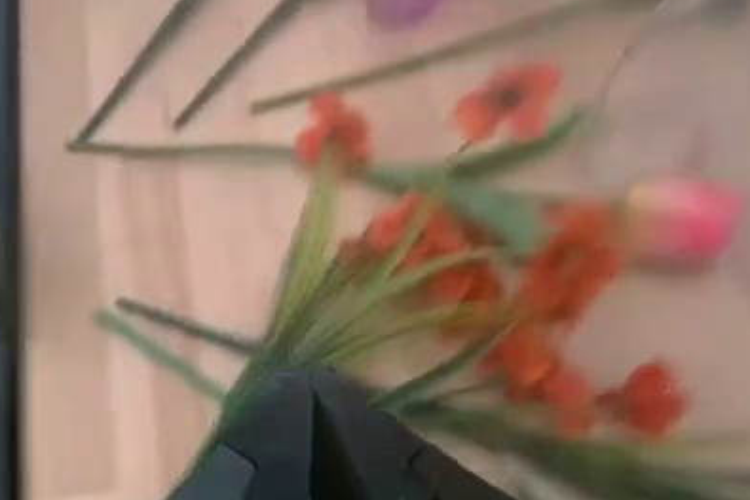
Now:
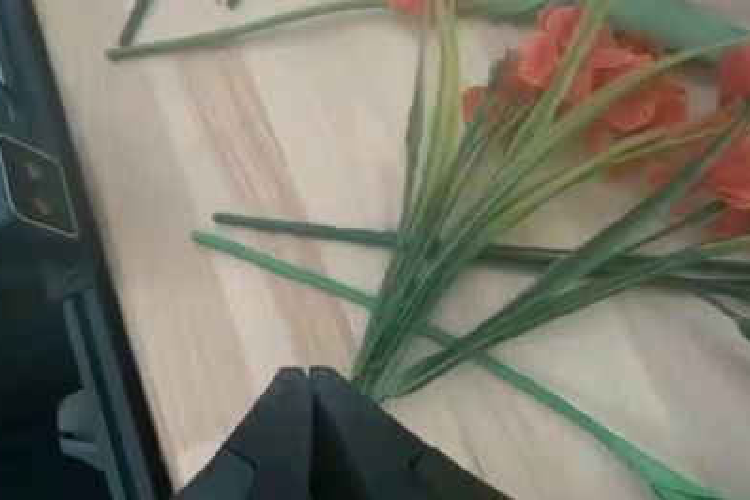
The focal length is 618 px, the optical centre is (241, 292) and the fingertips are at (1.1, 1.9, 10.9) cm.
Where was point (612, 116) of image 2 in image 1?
[434, 286]
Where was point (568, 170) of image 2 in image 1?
[397, 320]
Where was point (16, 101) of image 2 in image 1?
out of view
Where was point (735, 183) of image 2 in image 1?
[517, 361]
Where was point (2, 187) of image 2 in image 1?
out of view
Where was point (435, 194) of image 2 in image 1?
[296, 317]
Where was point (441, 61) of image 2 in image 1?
[320, 212]
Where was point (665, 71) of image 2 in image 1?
[483, 258]
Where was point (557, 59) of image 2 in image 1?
[402, 232]
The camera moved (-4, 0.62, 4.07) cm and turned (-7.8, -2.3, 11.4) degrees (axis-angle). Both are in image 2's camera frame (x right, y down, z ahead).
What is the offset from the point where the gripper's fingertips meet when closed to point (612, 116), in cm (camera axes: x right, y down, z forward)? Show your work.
In image 1: (434, 286)
Lens distortion: small
With the camera's turn undone = (434, 286) rotated by (7.8, 2.3, -11.4) degrees = (451, 159)
Parallax in x = 451 − 612 = -161 px
Pixels from centre = 451 − 241 = 210 px
Depth = (focal length × move right − pixels from centre × move ahead) / parallax = (618 × (-4) − 210 × 4.07) / (-161) = (-2472 − 854.7) / (-161) = -3326.7 / (-161) = 20.7 cm
Right of the camera = (x − centre x) × depth / focal length = (612 − 241) × 20.7 / 618 = 12.4 cm
Down from the camera = (y − centre y) × depth / focal length = (116 − 292) × 20.7 / 618 = -5.9 cm
From the fingertips = (right, down, depth) − fingertips = (12.4, -5.9, 20.7) − (1.1, 1.9, 10.9) = (11.3, -7.8, 9.8) cm
Between the fingers? no
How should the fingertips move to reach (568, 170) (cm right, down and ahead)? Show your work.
In image 1: (397, 320)
Lens distortion: small
With the camera's turn undone = (397, 320) rotated by (7.8, 2.3, -11.4) degrees = (419, 202)
Parallax in x = 419 − 568 = -149 px
Pixels from centre = 419 − 241 = 178 px
Depth = (focal length × move right − pixels from centre × move ahead) / parallax = (618 × (-4) − 178 × 4.07) / (-149) = (-2472 − 724.46) / (-149) = -3196.46 / (-149) = 21.5 cm
Right of the camera = (x − centre x) × depth / focal length = (568 − 241) × 21.5 / 618 = 11.4 cm
Down from the camera = (y − centre y) × depth / focal length = (170 − 292) × 21.5 / 618 = -4.2 cm
From the fingertips = (right, down, depth) − fingertips = (11.4, -4.2, 21.5) − (1.1, 1.9, 10.9) = (10.3, -6.1, 10.6) cm
Between the fingers? no
